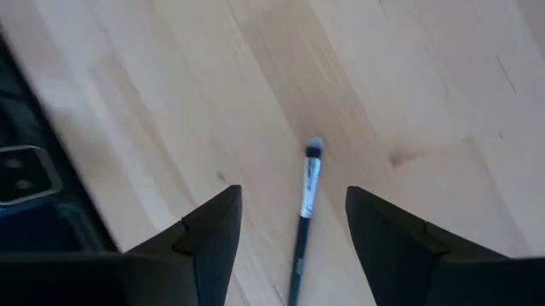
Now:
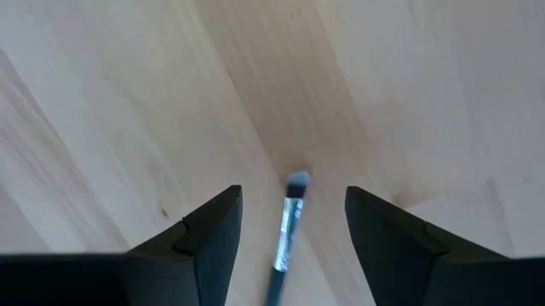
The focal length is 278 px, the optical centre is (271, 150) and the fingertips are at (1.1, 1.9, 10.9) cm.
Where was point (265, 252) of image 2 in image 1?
[292, 202]
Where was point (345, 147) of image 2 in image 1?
[348, 117]
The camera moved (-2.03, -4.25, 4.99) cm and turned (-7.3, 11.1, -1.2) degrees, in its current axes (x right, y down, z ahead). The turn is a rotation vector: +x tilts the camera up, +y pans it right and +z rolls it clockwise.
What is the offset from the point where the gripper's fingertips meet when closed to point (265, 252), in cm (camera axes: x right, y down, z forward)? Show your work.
In image 1: (292, 202)
Lens distortion: small
Without the rotation = (292, 202) rotated by (7.3, -11.1, 1.2) degrees = (237, 166)
Disparity in y = 166 - 252 = -86 px
Pixels from centre = 166 - 150 = 16 px
Depth = (focal length * move down - pixels from centre * move ahead) / disparity = (278 * (-4.25) - 16 * 4.99) / (-86) = (-1181.5 - 79.84) / (-86) = -1261.34 / (-86) = 14.7 cm
Right of the camera = (x - centre x) * depth / focal length = (265 - 271) * 14.7 / 278 = -0.3 cm
Down from the camera = (y - centre y) * depth / focal length = (252 - 150) * 14.7 / 278 = 5.4 cm
From the fingertips = (right, down, depth) - fingertips = (-0.3, 5.4, 14.7) - (1.1, 1.9, 10.9) = (-1.4, 3.5, 3.8) cm
Between the fingers? no
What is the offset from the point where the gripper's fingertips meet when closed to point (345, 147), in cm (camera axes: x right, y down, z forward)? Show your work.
In image 1: (348, 117)
Lens distortion: small
Without the rotation = (348, 117) rotated by (7.3, -11.1, 1.2) degrees = (294, 83)
Disparity in y = 83 - 147 = -64 px
Pixels from centre = 83 - 150 = -67 px
Depth = (focal length * move down - pixels from centre * move ahead) / disparity = (278 * (-4.25) - (-67) * 4.99) / (-64) = (-1181.5 - (-334.33)) / (-64) = -847.17 / (-64) = 13.2 cm
Right of the camera = (x - centre x) * depth / focal length = (345 - 271) * 13.2 / 278 = 3.5 cm
Down from the camera = (y - centre y) * depth / focal length = (147 - 150) * 13.2 / 278 = -0.1 cm
From the fingertips = (right, down, depth) - fingertips = (3.5, -0.1, 13.2) - (1.1, 1.9, 10.9) = (2.4, -2.0, 2.3) cm
Between the fingers? no
